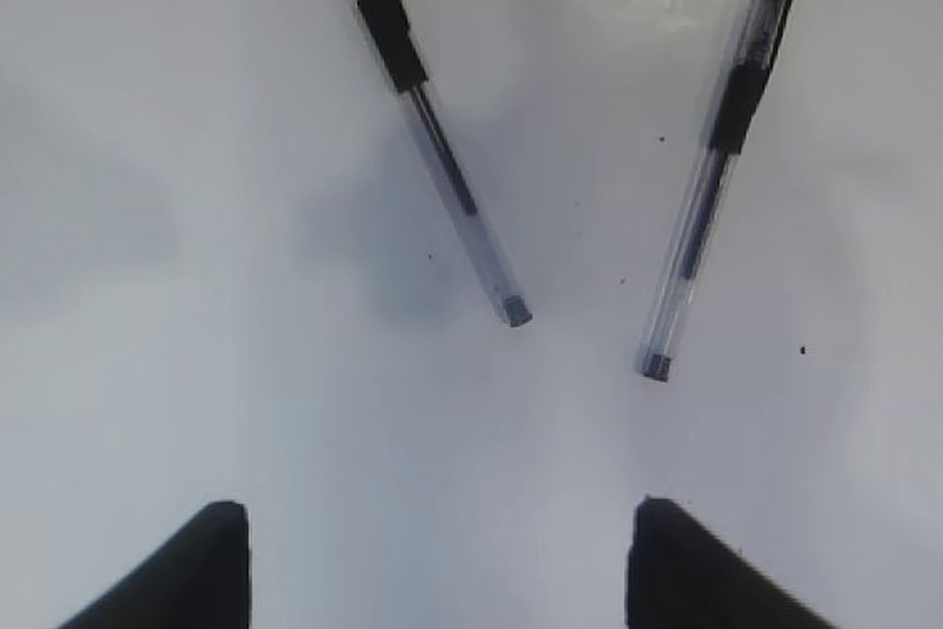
**For the fingers to point straight at the pen at (768, 4), how much horizontal and vertical travel is needed? Tell me briefly.**
Translate 115mm right and 80mm up.

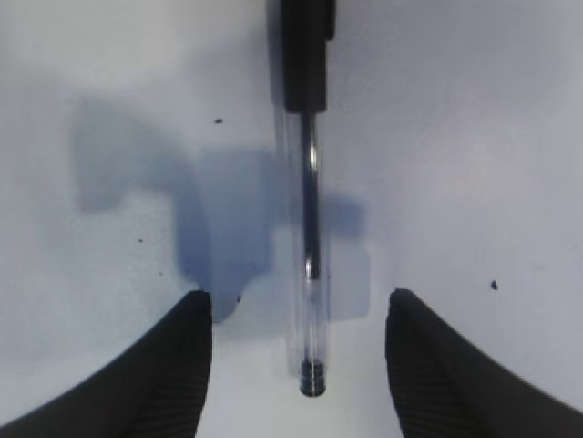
**For the fingers to point straight at the pen at (308, 20), how much horizontal and vertical travel is needed? Tell me briefly.**
Translate 1mm right and 75mm up.

